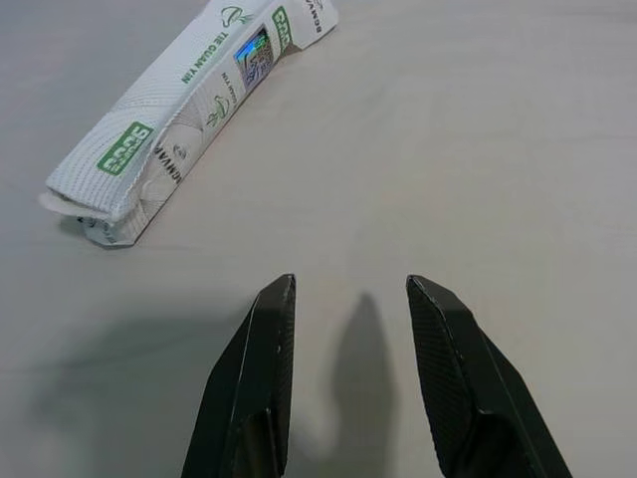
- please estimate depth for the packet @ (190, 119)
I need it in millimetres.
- About 164 mm.
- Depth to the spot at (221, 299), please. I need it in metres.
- About 0.149 m.
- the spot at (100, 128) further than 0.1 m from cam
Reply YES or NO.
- YES.
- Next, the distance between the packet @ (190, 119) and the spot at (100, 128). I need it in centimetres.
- About 3.5 cm.
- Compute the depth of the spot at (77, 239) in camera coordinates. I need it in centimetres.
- About 16.9 cm.
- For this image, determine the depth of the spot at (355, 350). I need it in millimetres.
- About 133 mm.
